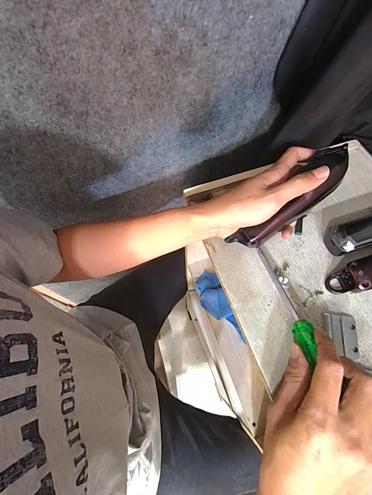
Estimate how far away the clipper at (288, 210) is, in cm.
29.9
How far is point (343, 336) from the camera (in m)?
0.277
